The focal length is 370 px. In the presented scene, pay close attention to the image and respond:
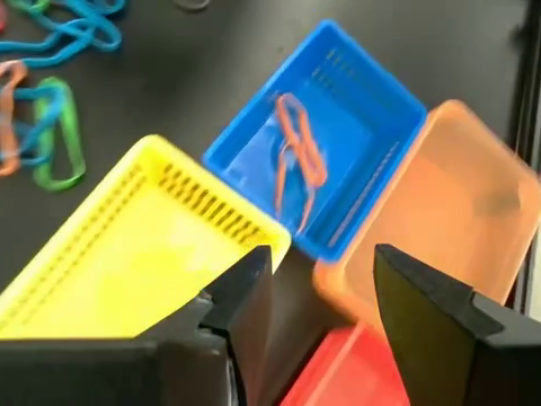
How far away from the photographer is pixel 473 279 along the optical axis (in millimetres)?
306

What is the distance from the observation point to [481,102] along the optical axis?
39.1 centimetres

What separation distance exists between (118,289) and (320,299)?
152 mm

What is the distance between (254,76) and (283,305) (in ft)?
0.632

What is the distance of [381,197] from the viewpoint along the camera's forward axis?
260mm

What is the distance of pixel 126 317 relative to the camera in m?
0.252

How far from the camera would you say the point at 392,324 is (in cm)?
8.9

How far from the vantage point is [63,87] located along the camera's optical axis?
263 millimetres

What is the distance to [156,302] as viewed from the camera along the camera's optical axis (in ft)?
0.848

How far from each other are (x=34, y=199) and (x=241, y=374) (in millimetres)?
240

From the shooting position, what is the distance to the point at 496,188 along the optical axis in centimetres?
33.1

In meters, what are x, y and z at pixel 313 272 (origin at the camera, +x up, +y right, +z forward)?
(-0.057, 0.036, 0.298)

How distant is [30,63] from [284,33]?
0.664ft

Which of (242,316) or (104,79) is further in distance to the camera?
(104,79)

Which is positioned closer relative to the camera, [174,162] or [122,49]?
[174,162]

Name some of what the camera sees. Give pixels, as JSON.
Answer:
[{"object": "red basket", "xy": [335, 372]}]

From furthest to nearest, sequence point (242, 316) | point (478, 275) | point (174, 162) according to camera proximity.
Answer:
point (478, 275) → point (174, 162) → point (242, 316)

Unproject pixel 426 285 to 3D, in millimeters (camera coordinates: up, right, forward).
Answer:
(-17, 33, 75)
